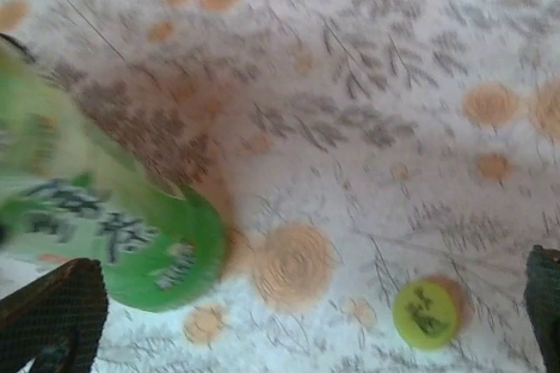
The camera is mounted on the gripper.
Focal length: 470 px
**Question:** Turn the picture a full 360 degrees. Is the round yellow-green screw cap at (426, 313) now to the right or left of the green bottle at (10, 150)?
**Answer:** Right

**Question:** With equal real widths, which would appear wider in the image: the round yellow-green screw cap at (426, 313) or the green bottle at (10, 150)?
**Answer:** The green bottle

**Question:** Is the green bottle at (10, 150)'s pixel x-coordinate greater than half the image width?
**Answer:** No

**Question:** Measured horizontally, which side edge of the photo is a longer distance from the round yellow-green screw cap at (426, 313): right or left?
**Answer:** Left

